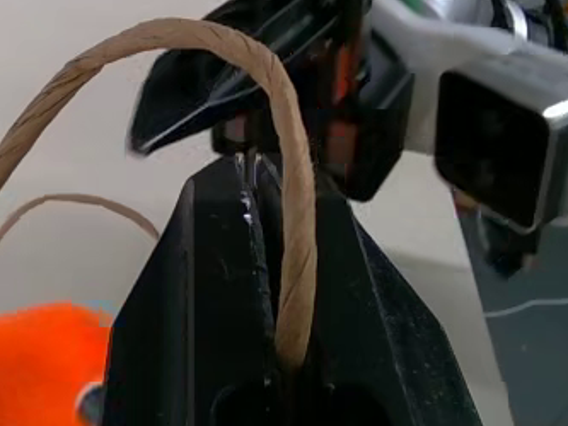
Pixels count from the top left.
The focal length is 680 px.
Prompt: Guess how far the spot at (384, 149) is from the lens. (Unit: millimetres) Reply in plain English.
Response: It's 211 millimetres away.

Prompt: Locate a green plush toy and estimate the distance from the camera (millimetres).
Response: I can't find the green plush toy in this picture.

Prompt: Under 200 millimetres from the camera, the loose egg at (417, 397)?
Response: I can't spot any loose egg.

